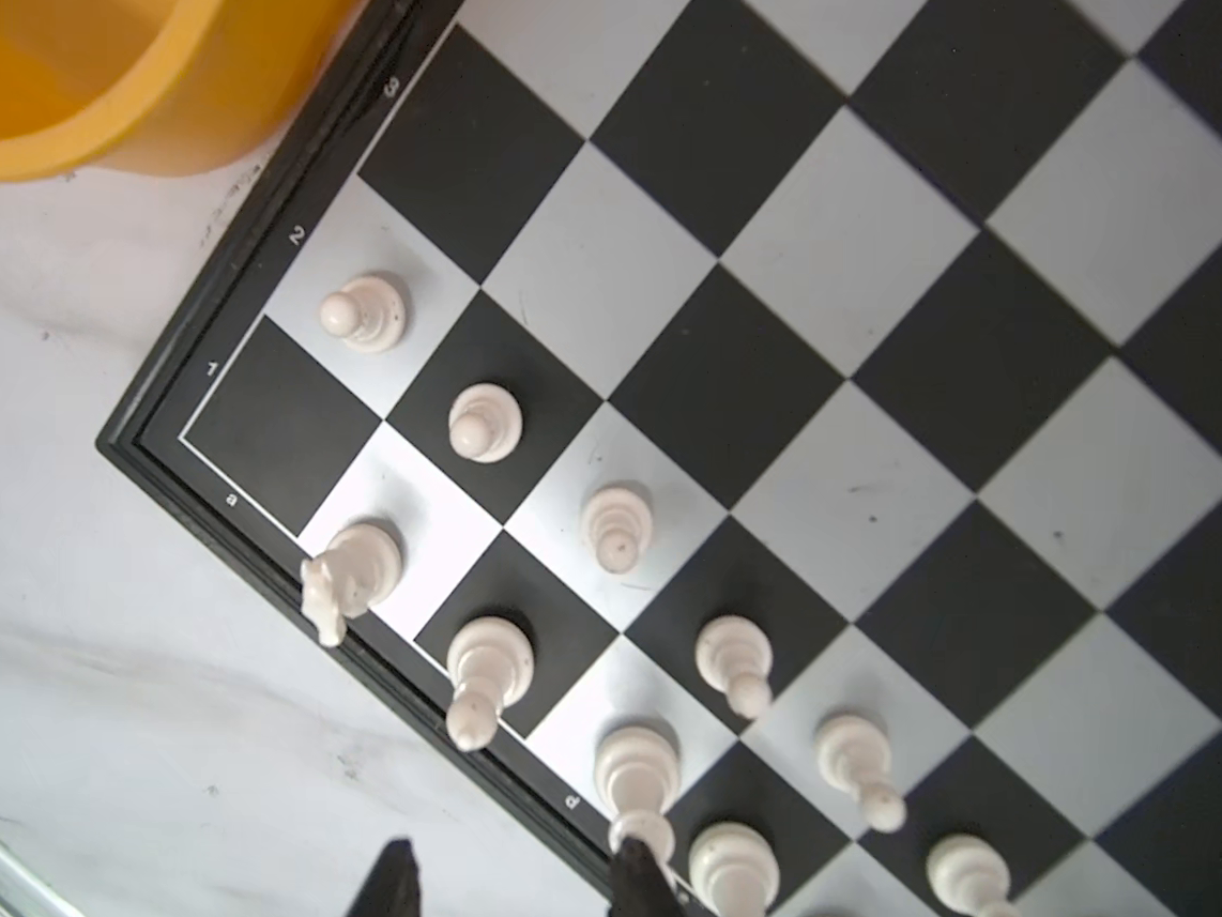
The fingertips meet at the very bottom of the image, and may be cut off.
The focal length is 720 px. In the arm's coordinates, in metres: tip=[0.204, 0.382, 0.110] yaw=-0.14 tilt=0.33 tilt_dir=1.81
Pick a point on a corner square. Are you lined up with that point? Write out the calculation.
Corner square: at (275, 432)
Where the gripper would land: (542, 647)
Offset right in the image ≈ -0.062 m
Offset up in the image ≈ 0.047 m
Image right, in the arm's axes = (cos(yaw), sin(yaw)) = (cos(-0.14), sin(-0.14)) = (0.990, -0.140)
Image up, in the arm's axes = (-sin(yaw), cos(yaw)) = (0.140, 0.990)
Move = offset right × image right + offset up × image up = -0.062 × (0.990, -0.140) + 0.047 × (0.140, 0.990) = (-0.055, 0.055) m
New position = tip + move = (0.204, 0.382) + (-0.055, 0.055) = (0.149, 0.437) m
Distance to move = √((-0.055)² + 0.055²) = 0.078 m
Lined up (within 0.02 m)? 0.078 ≥ 0.02, so no
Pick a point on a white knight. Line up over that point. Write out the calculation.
White knight: at (354, 564)
Where the gripper would land: (542, 647)
Offset right in the image ≈ -0.040 m
Offset up in the image ≈ 0.023 m
Image right, in the arm's axes = (cos(yaw), sin(yaw)) = (cos(-0.14), sin(-0.14)) = (0.990, -0.140)
Image up, in the arm's axes = (-sin(yaw), cos(yaw)) = (0.140, 0.990)
Move = offset right × image right + offset up × image up = -0.040 × (0.990, -0.140) + 0.023 × (0.140, 0.990) = (-0.036, 0.028) m
New position = tip + move = (0.204, 0.382) + (-0.036, 0.028) = (0.168, 0.410) m
Distance to move = √((-0.036)² + 0.028²) = 0.046 m
Lined up to begin with (within 0.02 m)? 0.046 ≥ 0.02, so no
